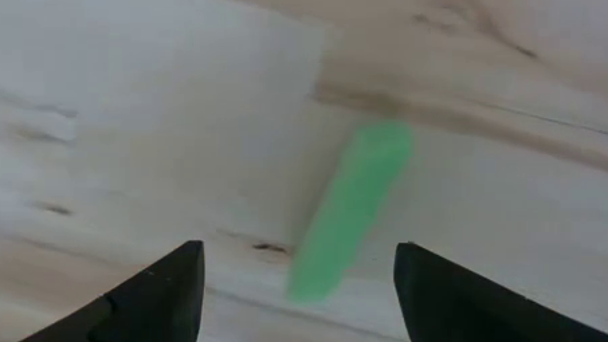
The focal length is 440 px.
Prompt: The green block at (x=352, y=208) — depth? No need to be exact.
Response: The picture puts the green block at (x=352, y=208) at a depth of 139 mm.

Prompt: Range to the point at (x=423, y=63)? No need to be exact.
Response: The point at (x=423, y=63) sits 122 mm from the camera.

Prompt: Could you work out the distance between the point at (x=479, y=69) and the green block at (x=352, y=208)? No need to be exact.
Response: In the real scene, the point at (x=479, y=69) and the green block at (x=352, y=208) are separated by 53 mm, point to point.

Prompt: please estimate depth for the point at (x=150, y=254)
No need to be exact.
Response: The point at (x=150, y=254) is at a depth of 150 mm.

